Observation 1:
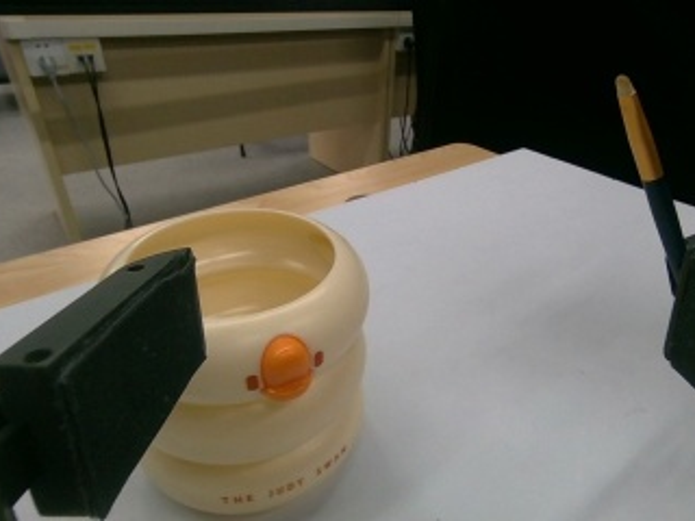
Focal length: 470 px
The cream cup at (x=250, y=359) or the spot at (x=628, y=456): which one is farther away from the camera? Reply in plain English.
Seen from the camera, of the cream cup at (x=250, y=359) and the spot at (x=628, y=456) the further one is the spot at (x=628, y=456).
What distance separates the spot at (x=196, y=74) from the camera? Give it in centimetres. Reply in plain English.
The range from the camera to the spot at (x=196, y=74) is 144.0 cm.
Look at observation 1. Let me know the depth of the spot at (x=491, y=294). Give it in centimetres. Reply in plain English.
The estimated depth of the spot at (x=491, y=294) from the camera is 32.8 cm.
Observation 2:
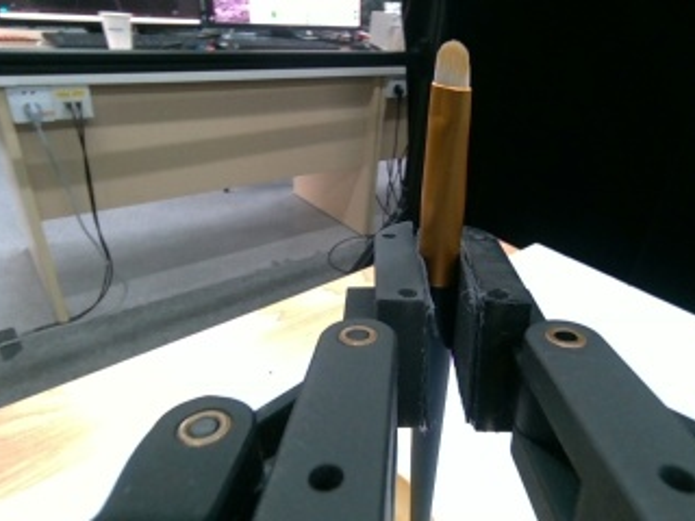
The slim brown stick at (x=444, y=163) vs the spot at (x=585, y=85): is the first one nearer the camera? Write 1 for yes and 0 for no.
1
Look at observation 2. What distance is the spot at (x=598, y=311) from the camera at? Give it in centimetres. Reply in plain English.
As far as I can tell, the spot at (x=598, y=311) is 46.6 cm from the camera.
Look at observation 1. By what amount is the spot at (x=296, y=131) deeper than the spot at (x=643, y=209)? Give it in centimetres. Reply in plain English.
The camera's distance to the spot at (x=296, y=131) is greater than its distance to the spot at (x=643, y=209) by 127.0 cm.
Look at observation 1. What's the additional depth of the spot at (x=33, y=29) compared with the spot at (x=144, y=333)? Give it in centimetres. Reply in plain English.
How much farther the spot at (x=33, y=29) is than the spot at (x=144, y=333) from the camera: 110.8 cm.
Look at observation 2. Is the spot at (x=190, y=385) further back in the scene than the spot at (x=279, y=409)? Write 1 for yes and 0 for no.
1
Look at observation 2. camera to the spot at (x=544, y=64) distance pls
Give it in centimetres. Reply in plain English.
The range from the camera to the spot at (x=544, y=64) is 108.2 cm.
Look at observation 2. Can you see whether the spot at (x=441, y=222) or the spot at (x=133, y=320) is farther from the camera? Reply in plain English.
Of the two, the spot at (x=441, y=222) and the spot at (x=133, y=320), the farther is the spot at (x=133, y=320).
